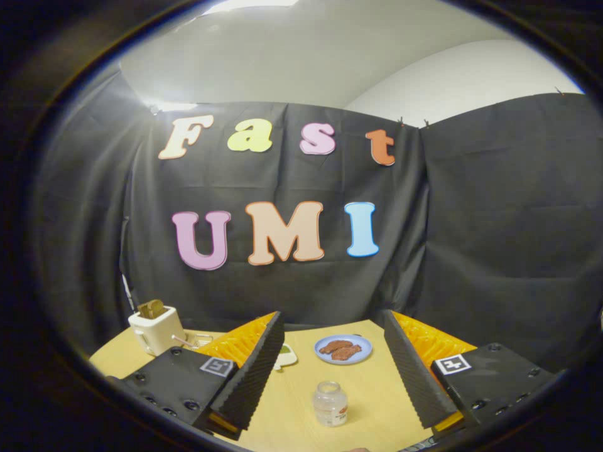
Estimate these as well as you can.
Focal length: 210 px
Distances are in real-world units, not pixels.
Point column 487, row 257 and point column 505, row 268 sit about 11.3 cm from each other.
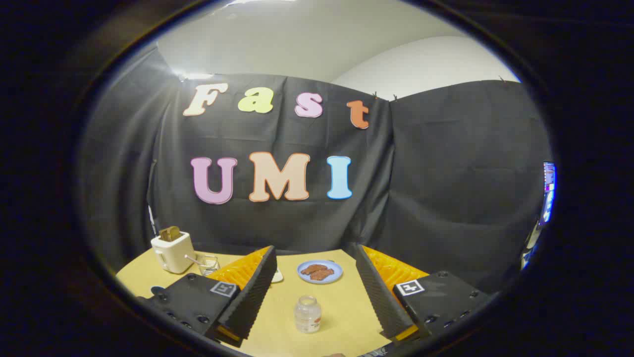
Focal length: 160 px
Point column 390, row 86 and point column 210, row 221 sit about 184.3 cm from each other.
